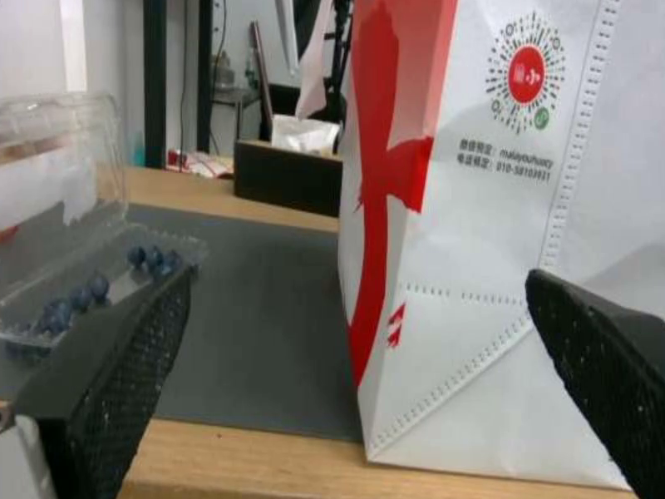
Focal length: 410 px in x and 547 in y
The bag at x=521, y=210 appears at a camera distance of 22.4 centimetres.
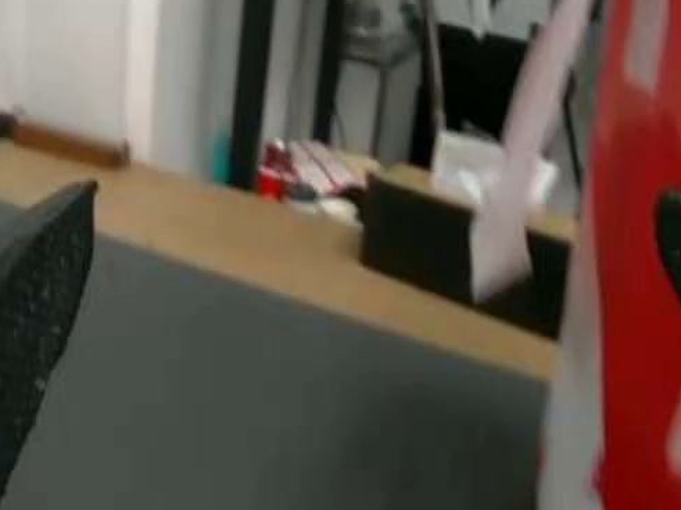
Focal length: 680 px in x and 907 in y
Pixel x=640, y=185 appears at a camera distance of 22.2 centimetres.
